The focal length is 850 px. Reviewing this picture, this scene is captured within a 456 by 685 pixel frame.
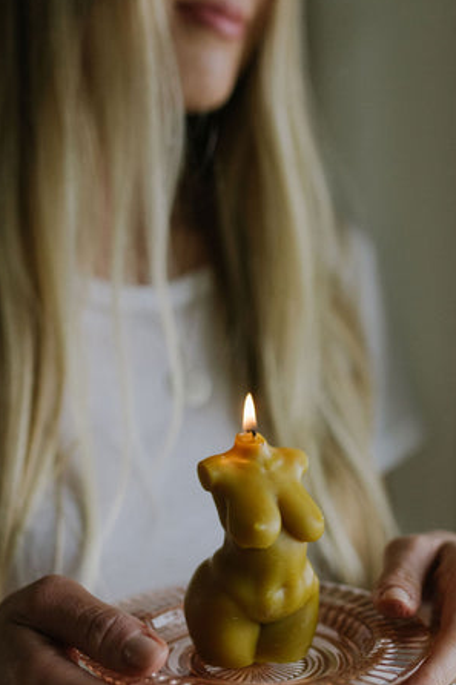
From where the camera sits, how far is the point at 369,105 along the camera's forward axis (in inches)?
41.2

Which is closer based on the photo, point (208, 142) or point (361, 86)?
point (208, 142)

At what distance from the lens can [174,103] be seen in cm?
77

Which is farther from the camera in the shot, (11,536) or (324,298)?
(324,298)

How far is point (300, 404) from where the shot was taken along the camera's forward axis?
30.2 inches

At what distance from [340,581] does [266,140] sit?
43cm

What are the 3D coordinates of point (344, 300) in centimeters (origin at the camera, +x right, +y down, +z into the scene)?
(12, -5, 91)

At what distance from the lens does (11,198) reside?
0.76 m

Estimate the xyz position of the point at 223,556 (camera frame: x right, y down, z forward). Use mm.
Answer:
(-2, 115, 456)

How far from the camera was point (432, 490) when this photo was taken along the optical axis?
0.96 m

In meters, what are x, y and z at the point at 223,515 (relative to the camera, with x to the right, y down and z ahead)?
(0.00, 0.09, 0.45)

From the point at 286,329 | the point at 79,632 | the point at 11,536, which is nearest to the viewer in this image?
the point at 79,632

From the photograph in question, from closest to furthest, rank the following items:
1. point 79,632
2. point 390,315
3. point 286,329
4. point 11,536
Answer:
point 79,632, point 11,536, point 286,329, point 390,315

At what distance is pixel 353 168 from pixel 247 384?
41cm

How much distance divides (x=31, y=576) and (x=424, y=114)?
25.8 inches

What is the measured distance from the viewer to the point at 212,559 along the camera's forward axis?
1.52ft

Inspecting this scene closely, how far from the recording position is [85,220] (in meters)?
0.77

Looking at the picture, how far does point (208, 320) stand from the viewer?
79 cm

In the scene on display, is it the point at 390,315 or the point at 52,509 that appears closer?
the point at 52,509

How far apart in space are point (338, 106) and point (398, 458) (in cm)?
45

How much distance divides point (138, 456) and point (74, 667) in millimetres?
286

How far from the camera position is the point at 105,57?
29.9 inches

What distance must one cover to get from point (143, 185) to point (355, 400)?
0.29 metres
